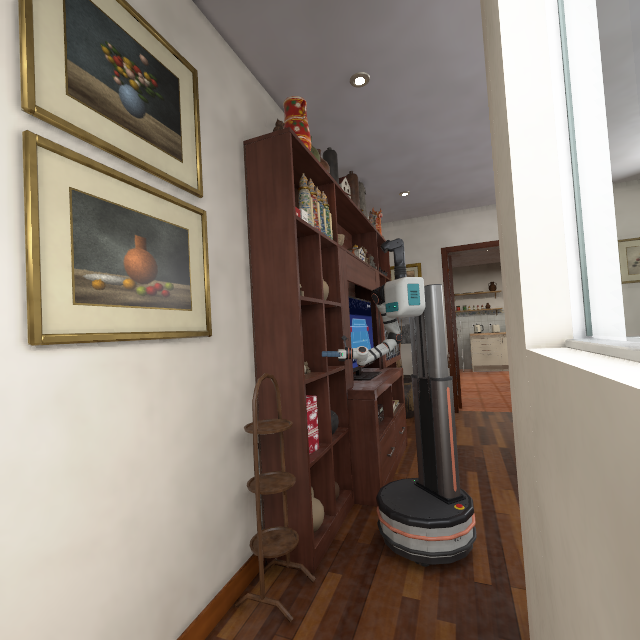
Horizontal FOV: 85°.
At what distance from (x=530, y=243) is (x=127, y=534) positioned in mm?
1336

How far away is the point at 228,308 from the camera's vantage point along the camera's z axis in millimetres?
1623

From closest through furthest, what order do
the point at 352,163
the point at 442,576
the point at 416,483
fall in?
the point at 442,576 < the point at 416,483 < the point at 352,163

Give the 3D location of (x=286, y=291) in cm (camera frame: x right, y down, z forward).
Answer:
(-16.7, -14.2, 172.6)

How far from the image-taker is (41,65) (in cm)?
92.0

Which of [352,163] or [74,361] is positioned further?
[352,163]

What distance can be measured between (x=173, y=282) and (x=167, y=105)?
27.06 inches

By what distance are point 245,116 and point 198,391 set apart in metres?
1.479

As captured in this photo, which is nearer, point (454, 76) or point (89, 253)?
point (89, 253)

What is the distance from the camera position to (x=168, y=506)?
122.3 centimetres

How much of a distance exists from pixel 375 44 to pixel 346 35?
17.1 cm

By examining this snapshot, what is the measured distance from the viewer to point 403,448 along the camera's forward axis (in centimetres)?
318.1

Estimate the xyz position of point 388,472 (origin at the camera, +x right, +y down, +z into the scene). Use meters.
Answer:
(0.496, 1.105, 2.503)

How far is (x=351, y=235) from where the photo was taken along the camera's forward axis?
366.5 cm

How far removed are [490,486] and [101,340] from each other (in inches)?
101.44

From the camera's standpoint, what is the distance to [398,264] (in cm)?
185.7

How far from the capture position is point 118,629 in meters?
1.024

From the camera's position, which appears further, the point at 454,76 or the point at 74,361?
the point at 454,76

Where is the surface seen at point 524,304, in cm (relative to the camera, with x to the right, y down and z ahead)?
(35.6, -2.7, 60.2)

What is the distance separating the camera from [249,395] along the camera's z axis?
1.735 metres

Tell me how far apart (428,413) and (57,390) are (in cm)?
163.6

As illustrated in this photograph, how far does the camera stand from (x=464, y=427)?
3859mm

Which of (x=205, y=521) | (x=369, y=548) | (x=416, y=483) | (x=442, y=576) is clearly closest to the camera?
(x=205, y=521)
